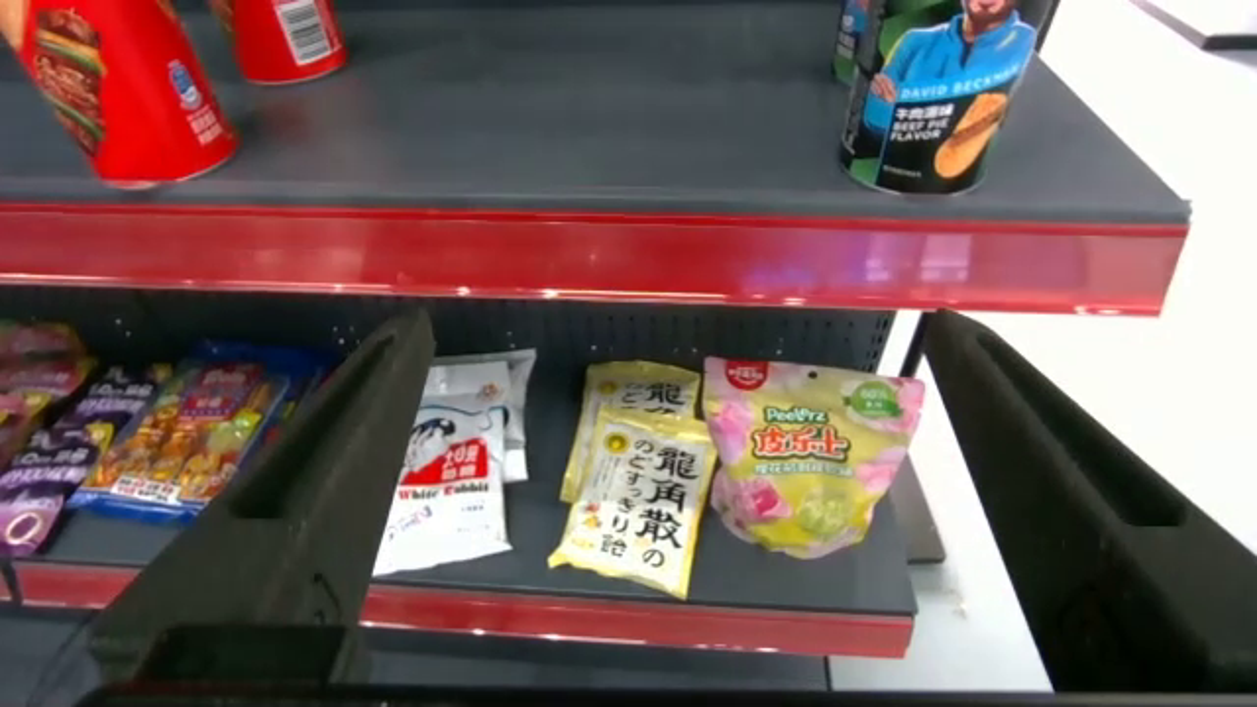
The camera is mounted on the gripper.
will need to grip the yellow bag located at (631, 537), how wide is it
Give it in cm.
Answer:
11.8
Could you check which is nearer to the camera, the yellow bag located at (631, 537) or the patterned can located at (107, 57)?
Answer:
patterned can
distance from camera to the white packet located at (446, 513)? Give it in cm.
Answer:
63.8
